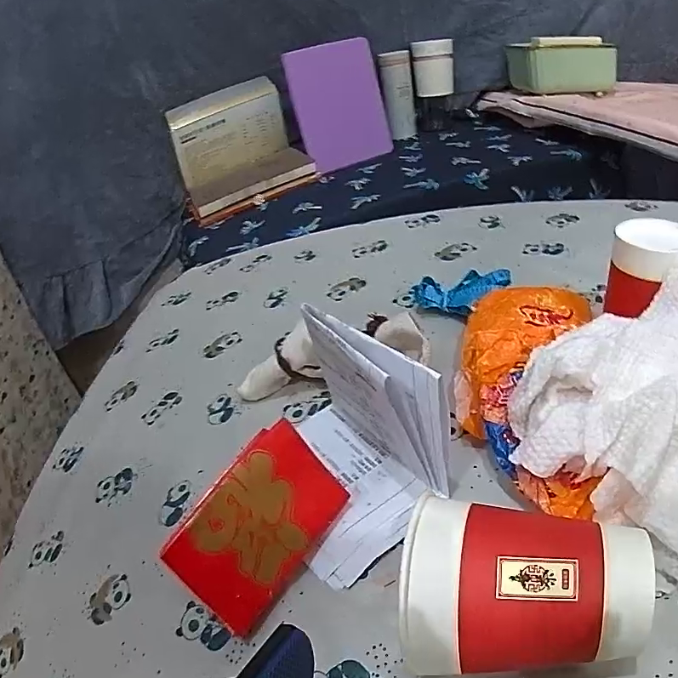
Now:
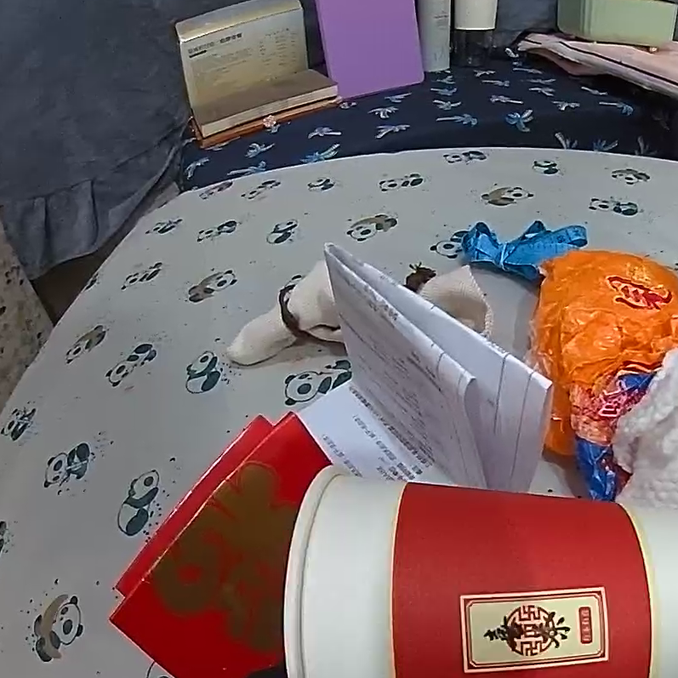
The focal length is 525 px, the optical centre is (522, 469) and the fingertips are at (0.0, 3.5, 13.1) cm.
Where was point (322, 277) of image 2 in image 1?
[303, 329]
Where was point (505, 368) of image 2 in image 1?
[415, 371]
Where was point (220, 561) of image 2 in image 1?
[236, 517]
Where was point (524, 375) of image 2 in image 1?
[427, 374]
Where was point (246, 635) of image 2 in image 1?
[254, 571]
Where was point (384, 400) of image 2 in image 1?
[352, 413]
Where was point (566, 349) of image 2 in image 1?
[479, 362]
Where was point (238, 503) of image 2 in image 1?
[248, 477]
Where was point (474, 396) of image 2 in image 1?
[393, 389]
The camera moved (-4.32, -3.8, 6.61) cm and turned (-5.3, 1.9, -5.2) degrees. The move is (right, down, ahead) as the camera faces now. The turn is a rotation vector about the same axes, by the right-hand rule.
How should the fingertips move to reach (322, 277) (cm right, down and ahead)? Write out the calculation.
Same point in image 1: (303, 329)
Lens distortion: too large to triangulate
Estimated depth ≈ 22.1 cm
Right of the camera ≈ -9.3 cm
Down from the camera ≈ -9.0 cm
Offset = (right, down, depth) - fingertips = (-9.3, -9.0, 22.1) - (0.0, 3.5, 13.1) = (-9.3, -12.5, 9.0) cm
Between the fingers? no
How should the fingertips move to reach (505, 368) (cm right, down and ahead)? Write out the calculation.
Same point in image 1: (415, 371)
Lens distortion: small
Without the rotation = (415, 371) rotated by (5.3, -1.9, 5.2) degrees = (406, 308)
Disparity in x = 406 - 505 = -99 px
Pixels from centre = 406 - 522 = -116 px
Depth = (focal length × move right - pixels from centre × move ahead) / disparity = (525 × (-4.32) - (-116) × 6.61) / (-99) = (-2268 - (-766.76)) / (-99) = -1501.24 / (-99) = 15.2 cm
Right of the camera = (x - centre x) × depth / focal length = (505 - 522) × 15.2 / 525 = -0.5 cm
Down from the camera = (y - centre y) × depth / focal length = (368 - 469) × 15.2 / 525 = -2.9 cm
Offset = (right, down, depth) - fingertips = (-0.5, -2.9, 15.2) - (0.0, 3.5, 13.1) = (-0.5, -6.4, 2.1) cm
Between the fingers? no
